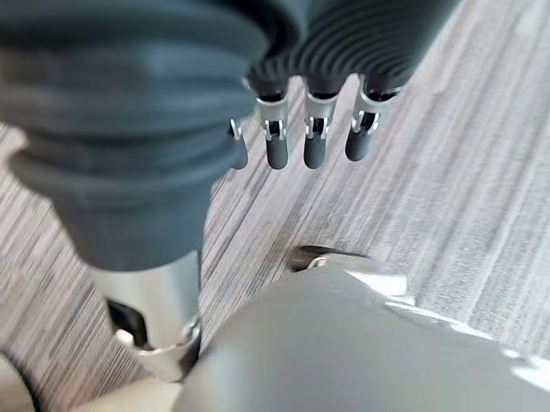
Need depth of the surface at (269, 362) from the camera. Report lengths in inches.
3.6 in.

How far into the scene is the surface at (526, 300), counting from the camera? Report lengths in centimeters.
48.8 cm.

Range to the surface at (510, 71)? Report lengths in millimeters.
573 mm.

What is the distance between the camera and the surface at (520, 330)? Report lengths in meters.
0.480 m.

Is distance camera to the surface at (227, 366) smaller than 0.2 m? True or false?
True.

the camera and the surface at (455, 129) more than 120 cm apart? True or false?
False.

